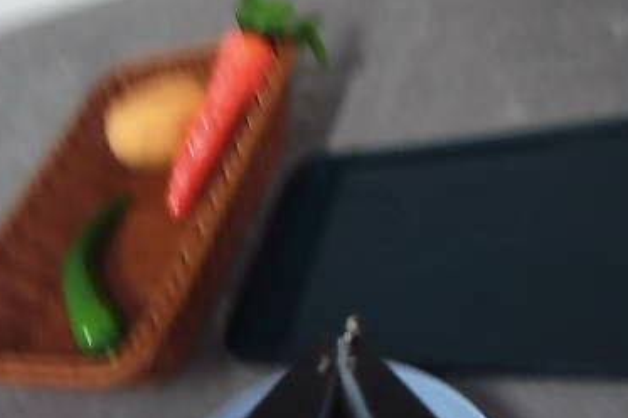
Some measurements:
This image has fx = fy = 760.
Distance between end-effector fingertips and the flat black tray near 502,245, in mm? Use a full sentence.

The flat black tray near 502,245 sits 286 mm from the gripper's fingertips.

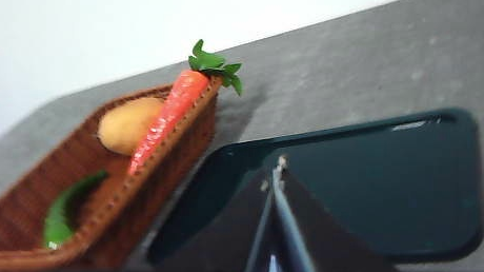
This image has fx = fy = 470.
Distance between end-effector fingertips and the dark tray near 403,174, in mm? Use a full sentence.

The dark tray near 403,174 sits 250 mm from the gripper's fingertips.

